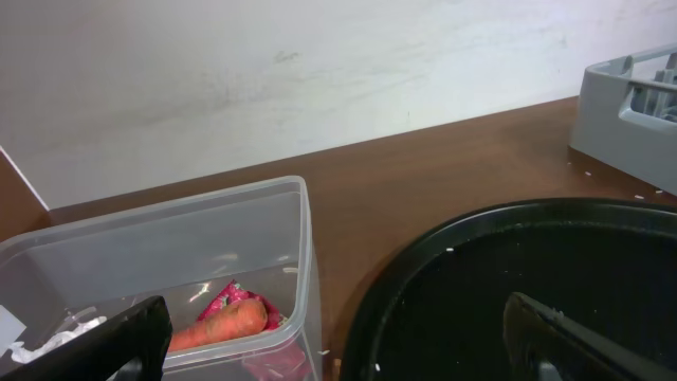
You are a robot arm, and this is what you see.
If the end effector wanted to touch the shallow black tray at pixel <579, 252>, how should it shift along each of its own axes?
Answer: 21.5cm to the right / 11.1cm down / 17.9cm forward.
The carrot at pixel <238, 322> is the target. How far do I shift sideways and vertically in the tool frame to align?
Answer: 8.2cm to the left / 14.7cm down.
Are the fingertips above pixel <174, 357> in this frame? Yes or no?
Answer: Yes.
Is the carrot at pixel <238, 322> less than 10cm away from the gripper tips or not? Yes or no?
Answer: No.
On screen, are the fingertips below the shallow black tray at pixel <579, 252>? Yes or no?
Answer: Yes.
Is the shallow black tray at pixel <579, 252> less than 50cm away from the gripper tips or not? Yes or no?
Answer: Yes.
